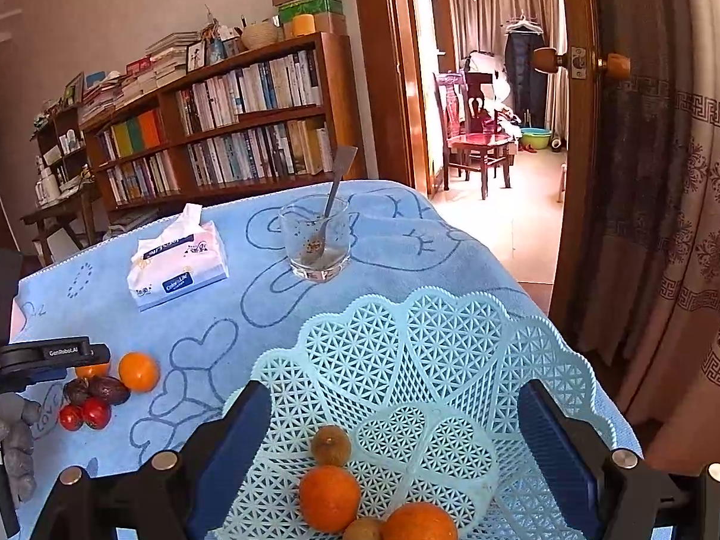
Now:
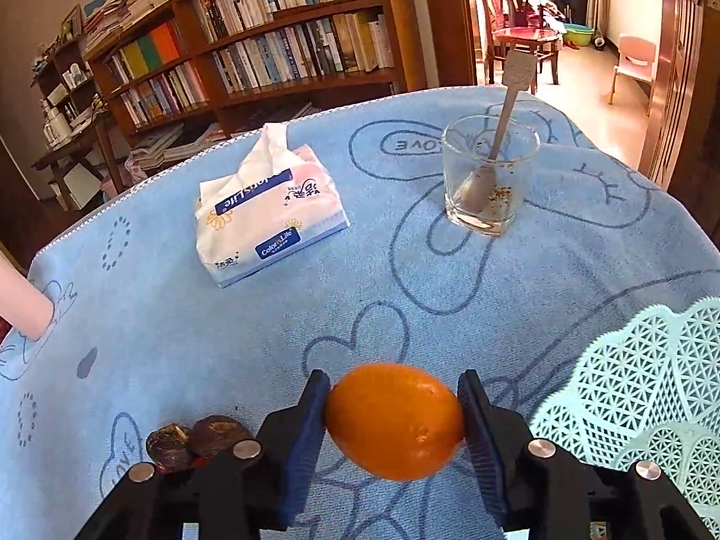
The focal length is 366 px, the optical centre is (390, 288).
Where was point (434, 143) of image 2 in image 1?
[305, 223]
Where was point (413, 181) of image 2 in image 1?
[280, 250]
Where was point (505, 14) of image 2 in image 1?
[462, 121]
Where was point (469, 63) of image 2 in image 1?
[406, 168]
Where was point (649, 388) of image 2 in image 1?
[389, 369]
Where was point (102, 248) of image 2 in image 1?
[69, 283]
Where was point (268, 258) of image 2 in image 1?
[171, 293]
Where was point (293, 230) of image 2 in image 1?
[187, 274]
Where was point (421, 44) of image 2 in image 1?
[364, 151]
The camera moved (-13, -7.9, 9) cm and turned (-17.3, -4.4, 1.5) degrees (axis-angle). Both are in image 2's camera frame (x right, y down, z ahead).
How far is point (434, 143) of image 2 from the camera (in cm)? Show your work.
Same point in image 1: (305, 223)
Lens distortion: too large to triangulate
Depth by eye ≈ 35.7 cm
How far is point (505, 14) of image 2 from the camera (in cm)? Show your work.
Same point in image 1: (462, 121)
Lens distortion: too large to triangulate
Depth by eye ≈ 201.2 cm
